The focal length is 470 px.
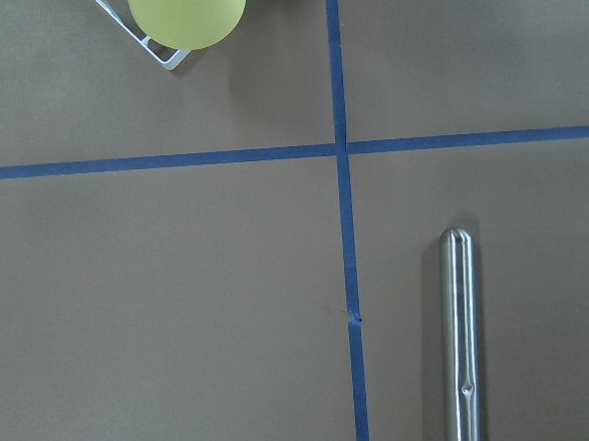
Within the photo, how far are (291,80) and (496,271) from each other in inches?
8.80

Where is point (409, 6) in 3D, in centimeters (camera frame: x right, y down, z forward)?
(9.4, -17.5, 38.4)

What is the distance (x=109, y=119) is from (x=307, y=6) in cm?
18.7

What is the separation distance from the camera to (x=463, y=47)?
1.250 ft

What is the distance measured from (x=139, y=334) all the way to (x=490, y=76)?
1.148 feet

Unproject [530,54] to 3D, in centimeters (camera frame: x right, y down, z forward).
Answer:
(19.0, -13.4, 37.9)

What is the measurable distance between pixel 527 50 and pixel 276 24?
204 mm

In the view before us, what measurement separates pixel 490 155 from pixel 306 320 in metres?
0.197

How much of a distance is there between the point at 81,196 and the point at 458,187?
304 mm

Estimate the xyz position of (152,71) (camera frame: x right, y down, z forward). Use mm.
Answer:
(-117, -123, 386)

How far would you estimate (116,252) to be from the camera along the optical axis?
377mm

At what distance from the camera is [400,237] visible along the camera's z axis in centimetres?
37.1

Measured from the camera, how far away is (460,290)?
0.363m

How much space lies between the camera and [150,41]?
37.8 centimetres

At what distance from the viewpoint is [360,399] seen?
1.193 ft

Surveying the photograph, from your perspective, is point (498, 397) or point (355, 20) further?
point (355, 20)

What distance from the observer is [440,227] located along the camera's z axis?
371 millimetres

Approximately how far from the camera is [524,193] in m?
0.372

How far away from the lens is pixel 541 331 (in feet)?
1.195
